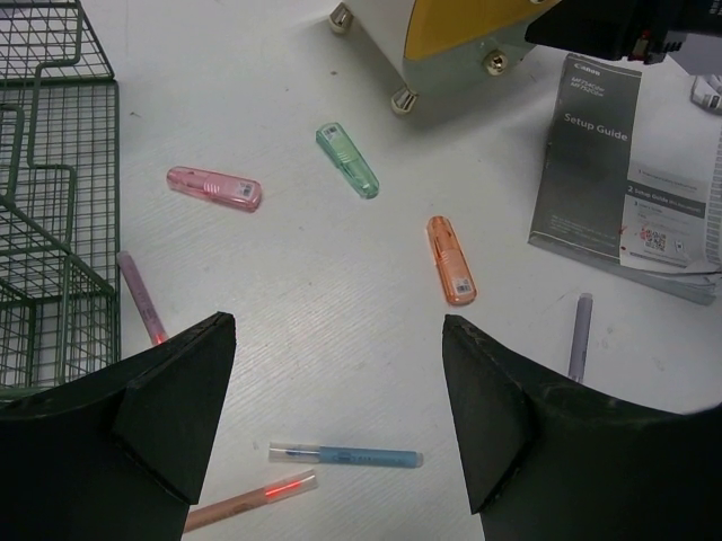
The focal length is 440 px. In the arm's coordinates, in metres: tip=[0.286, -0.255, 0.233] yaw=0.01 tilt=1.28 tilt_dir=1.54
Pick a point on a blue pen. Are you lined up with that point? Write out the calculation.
Blue pen: at (279, 451)
Going straight down, the gripper lands at: (307, 400)
Gap right in the image ≈ -0.019 m
Gap up in the image ≈ -0.039 m
Image right, in the arm's axes = (cos(yaw), sin(yaw)) = (cos(0.01), sin(0.01)) = (1.000, 0.010)
Image up, in the arm's axes = (-sin(yaw), cos(yaw)) = (-0.010, 1.000)
Move = gap right × image right + gap up × image up = -0.019 × (1.000, 0.010) + (-0.039) × (-0.010, 1.000) = (-0.019, -0.039) m
Target = tip + move = (0.286, -0.255) + (-0.019, -0.039) = (0.267, -0.294) m
Length of the move = √((-0.019)² + (-0.039)²) = 0.043 m
Lined up (within 0.02 m)? 0.043 ≥ 0.02, so no
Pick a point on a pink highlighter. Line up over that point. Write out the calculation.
Pink highlighter: at (237, 192)
Going straight down, the gripper lands at: (307, 400)
Gap right in the image ≈ -0.071 m
Gap up in the image ≈ 0.177 m
Image right, in the arm's axes = (cos(yaw), sin(yaw)) = (cos(0.01), sin(0.01)) = (1.000, 0.010)
Image up, in the arm's axes = (-sin(yaw), cos(yaw)) = (-0.010, 1.000)
Move = gap right × image right + gap up × image up = -0.071 × (1.000, 0.010) + 0.177 × (-0.010, 1.000) = (-0.073, 0.176) m
Target = tip + move = (0.286, -0.255) + (-0.073, 0.176) = (0.213, -0.079) m
Length of the move = √((-0.073)² + 0.176²) = 0.191 m
Lined up already (within 0.02 m)? 0.191 ≥ 0.02, so no
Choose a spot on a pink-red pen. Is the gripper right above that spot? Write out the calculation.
Pink-red pen: at (129, 271)
Going straight down, the gripper lands at: (307, 400)
Gap right in the image ≈ -0.153 m
Gap up in the image ≈ 0.100 m
Image right, in the arm's axes = (cos(yaw), sin(yaw)) = (cos(0.01), sin(0.01)) = (1.000, 0.010)
Image up, in the arm's axes = (-sin(yaw), cos(yaw)) = (-0.010, 1.000)
Move = gap right × image right + gap up × image up = -0.153 × (1.000, 0.010) + 0.100 × (-0.010, 1.000) = (-0.154, 0.098) m
Target = tip + move = (0.286, -0.255) + (-0.154, 0.098) = (0.132, -0.157) m
Length of the move = √((-0.154)² + 0.098²) = 0.183 m
Lined up (within 0.02 m)? 0.183 ≥ 0.02, so no
